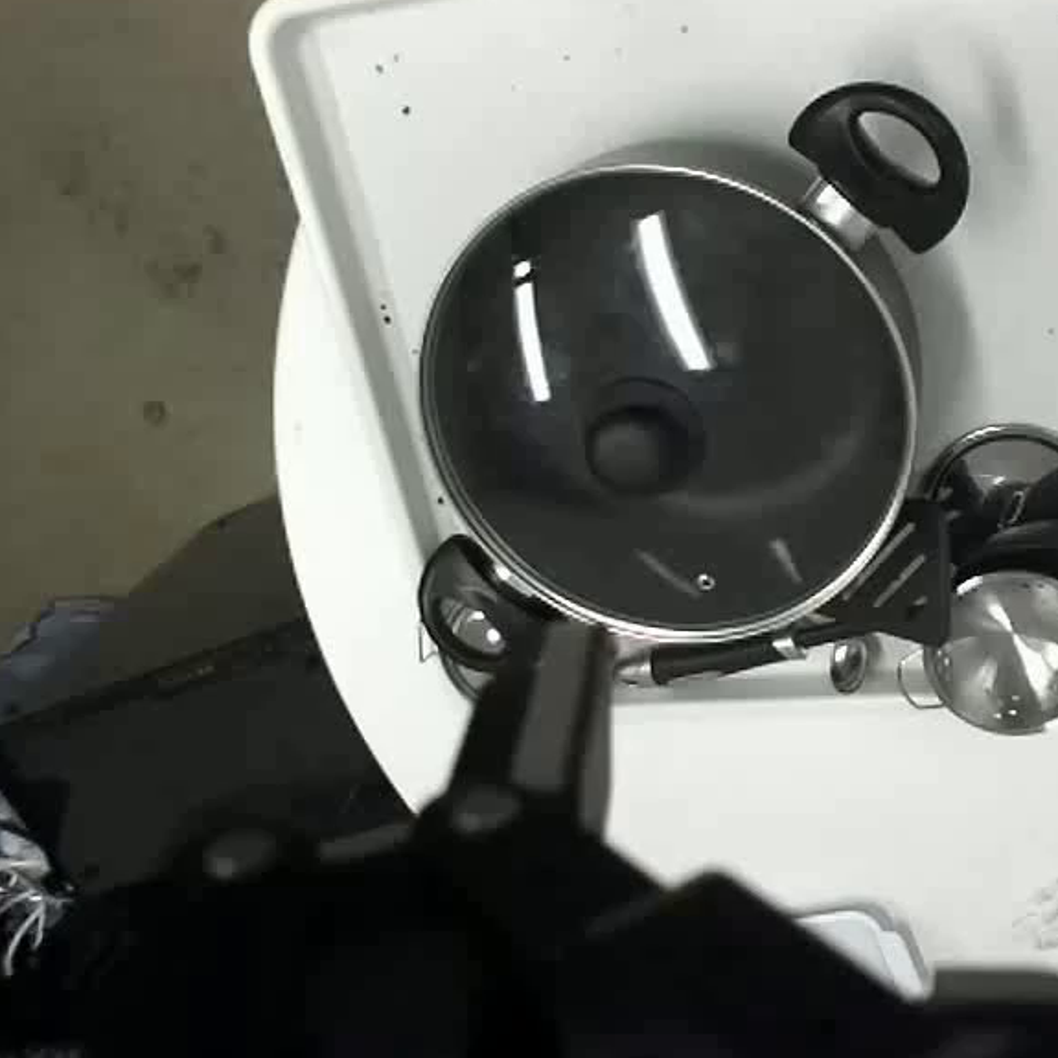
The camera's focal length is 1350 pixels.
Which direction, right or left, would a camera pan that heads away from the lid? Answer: left
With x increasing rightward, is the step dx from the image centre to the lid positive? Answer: yes
